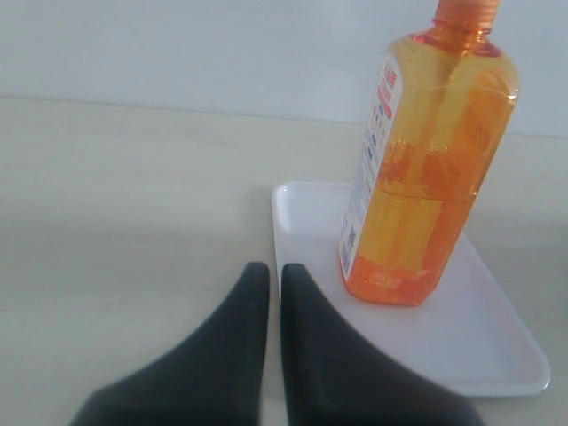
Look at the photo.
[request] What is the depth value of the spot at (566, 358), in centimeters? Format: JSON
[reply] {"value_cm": 34.3}
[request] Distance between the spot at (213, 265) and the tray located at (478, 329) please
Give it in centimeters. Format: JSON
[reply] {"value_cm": 23.0}
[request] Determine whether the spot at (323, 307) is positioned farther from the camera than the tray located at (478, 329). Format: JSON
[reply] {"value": false}
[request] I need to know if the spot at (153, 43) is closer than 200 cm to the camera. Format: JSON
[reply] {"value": true}
